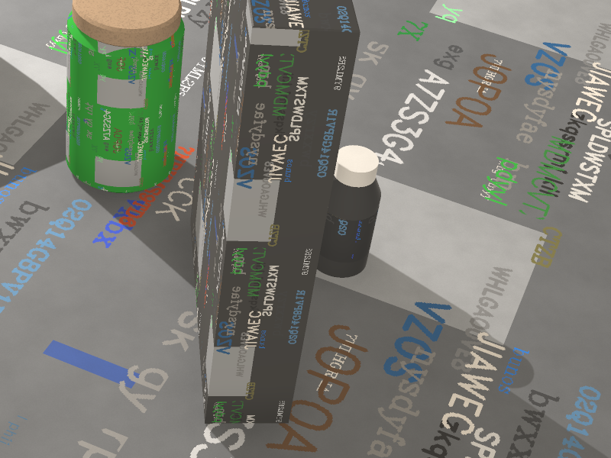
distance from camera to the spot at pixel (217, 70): 80.3cm
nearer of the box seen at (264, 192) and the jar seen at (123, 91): the box
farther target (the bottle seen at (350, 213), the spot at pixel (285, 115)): the bottle seen at (350, 213)
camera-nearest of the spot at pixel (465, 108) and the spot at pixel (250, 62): the spot at pixel (250, 62)
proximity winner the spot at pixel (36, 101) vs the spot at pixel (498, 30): the spot at pixel (36, 101)
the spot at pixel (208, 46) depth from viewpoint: 86.6cm
